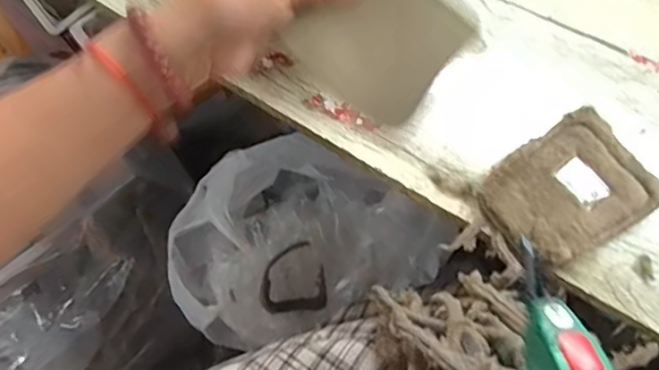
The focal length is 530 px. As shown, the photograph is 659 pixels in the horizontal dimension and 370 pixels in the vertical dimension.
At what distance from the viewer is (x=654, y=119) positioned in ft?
1.44

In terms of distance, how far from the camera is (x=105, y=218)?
2.325 feet

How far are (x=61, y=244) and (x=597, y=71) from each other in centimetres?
65.5

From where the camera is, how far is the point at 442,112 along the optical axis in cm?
44.4

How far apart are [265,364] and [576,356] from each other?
0.23m

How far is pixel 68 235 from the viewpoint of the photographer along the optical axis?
2.287ft

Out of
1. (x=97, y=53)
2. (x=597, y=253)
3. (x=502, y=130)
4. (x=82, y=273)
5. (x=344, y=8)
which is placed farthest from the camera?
(x=82, y=273)

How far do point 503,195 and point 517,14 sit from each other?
0.627 feet

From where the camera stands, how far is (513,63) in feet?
1.52

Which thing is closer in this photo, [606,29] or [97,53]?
[97,53]

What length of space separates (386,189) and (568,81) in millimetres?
359

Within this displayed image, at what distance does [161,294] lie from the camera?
75.5 centimetres

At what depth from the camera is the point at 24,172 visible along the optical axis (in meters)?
0.27

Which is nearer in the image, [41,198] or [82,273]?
[41,198]

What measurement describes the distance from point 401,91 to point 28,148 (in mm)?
204

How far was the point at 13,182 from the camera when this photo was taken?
27.3 centimetres

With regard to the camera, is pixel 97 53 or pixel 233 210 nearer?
pixel 97 53

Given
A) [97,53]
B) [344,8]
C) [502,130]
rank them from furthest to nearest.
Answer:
[502,130]
[344,8]
[97,53]

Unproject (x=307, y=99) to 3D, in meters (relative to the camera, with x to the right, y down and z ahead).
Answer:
(-0.019, -0.074, 0.455)

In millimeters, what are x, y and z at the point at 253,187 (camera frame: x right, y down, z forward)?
(-108, 3, 751)

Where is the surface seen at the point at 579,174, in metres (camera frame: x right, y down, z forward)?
(0.195, -0.008, 0.411)

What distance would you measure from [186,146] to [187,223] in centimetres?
36.0

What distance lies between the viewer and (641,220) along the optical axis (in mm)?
402
